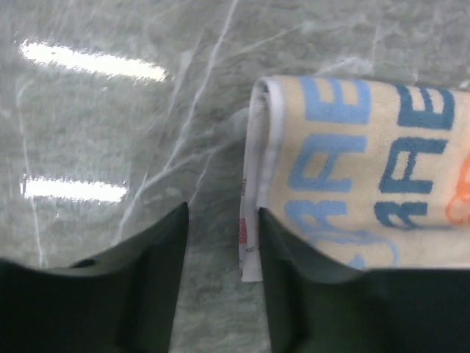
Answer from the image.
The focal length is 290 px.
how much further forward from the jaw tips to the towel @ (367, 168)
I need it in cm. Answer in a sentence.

I'd say 2.9 centimeters.

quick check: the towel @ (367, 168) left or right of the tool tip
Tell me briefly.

Hmm, right.

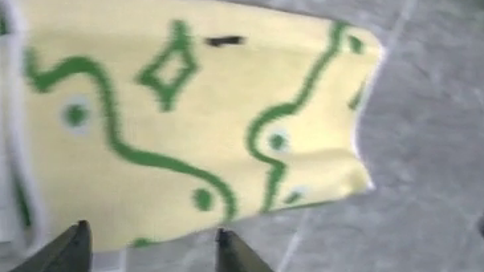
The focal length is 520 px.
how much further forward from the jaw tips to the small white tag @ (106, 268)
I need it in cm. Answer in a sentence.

I'd say 6.6 centimeters.

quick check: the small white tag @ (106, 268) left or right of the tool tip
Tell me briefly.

Hmm, left.

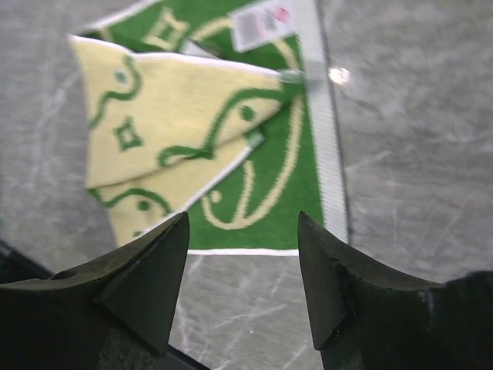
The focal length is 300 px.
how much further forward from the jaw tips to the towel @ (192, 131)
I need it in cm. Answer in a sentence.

I'd say 11.2 centimeters.

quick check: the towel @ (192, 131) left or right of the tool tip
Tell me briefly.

Hmm, left.

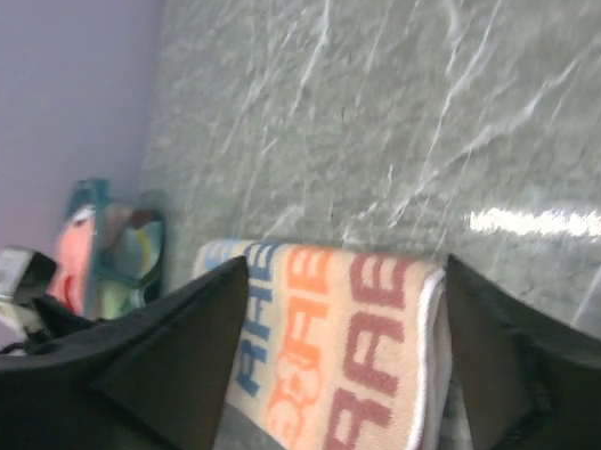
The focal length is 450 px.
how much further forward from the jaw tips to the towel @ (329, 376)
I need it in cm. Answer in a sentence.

I'd say 1.0 centimeters.

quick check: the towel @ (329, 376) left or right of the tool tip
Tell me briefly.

Hmm, left.

